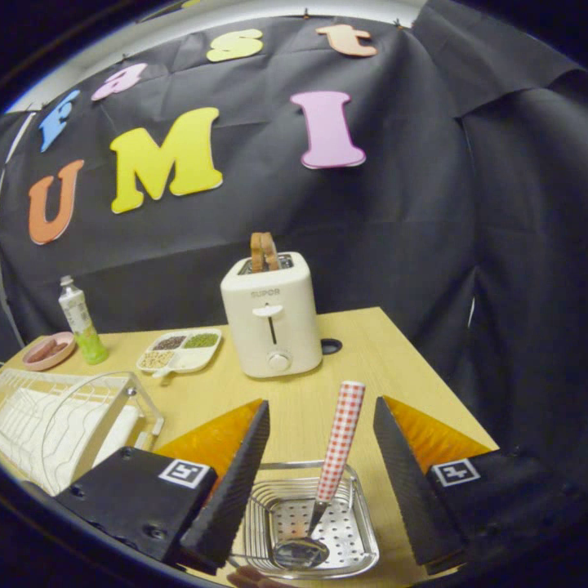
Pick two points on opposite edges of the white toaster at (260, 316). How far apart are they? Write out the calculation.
Physical span ≈ 12.3 cm
Edges: (228, 322), (315, 308)
Apparent span = √((315 - 228)² + (322 - 308)²) = 88 px
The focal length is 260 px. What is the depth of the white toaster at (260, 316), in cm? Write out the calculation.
Depth = focal length × physical span / apparent span = 260 × 12.3 / 88 = 36.3 cm
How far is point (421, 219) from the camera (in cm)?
64.9
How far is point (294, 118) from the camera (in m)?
0.519
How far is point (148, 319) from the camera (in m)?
0.627
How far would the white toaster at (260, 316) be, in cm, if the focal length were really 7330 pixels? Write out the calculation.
Depth = focal length × physical span / apparent span = 7330 × 12.3 / 88 = 1024.5 cm
